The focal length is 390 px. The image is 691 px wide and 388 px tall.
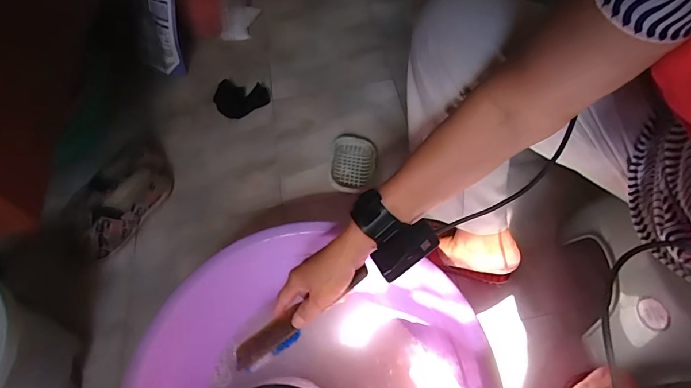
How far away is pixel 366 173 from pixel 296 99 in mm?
277

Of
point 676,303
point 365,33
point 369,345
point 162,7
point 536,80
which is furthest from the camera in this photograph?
point 365,33

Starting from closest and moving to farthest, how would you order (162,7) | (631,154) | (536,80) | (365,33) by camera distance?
(536,80)
(631,154)
(162,7)
(365,33)

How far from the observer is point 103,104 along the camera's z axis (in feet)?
2.910

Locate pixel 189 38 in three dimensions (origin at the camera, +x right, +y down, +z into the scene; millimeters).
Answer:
(-400, -400, 1008)

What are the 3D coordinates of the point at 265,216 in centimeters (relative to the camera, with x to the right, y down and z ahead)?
(-16.0, 4.4, 78.4)

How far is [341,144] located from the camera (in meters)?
0.821

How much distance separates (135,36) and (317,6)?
0.479 metres

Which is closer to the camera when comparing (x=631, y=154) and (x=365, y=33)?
(x=631, y=154)

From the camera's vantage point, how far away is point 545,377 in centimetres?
61.0

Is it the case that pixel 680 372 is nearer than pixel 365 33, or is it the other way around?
pixel 680 372

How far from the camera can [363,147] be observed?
2.727 feet

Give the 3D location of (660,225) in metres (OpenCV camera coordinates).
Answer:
(0.294, 0.030, 0.367)

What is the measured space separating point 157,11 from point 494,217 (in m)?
0.847

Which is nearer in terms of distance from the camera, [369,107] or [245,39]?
[369,107]

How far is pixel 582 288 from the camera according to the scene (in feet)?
2.311

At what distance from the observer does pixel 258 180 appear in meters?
0.830

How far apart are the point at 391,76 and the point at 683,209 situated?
70.1 centimetres

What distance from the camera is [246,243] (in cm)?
55.9

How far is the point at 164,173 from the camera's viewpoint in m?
0.812

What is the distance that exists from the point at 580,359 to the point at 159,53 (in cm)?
112.0

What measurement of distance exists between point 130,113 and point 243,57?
305mm

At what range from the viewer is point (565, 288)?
0.713 meters
